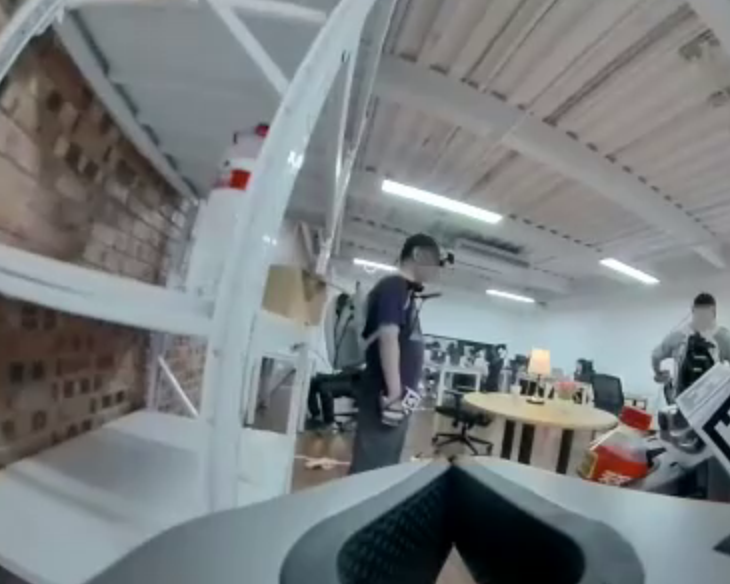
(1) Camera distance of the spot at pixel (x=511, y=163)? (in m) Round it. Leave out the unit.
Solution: 2.6
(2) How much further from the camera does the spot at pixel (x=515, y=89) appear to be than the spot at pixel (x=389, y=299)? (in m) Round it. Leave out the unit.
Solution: 0.4
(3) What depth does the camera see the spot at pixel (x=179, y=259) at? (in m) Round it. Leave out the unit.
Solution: 1.2
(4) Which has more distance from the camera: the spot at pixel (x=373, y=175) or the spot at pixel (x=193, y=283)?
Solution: spot at pixel (x=373, y=175)
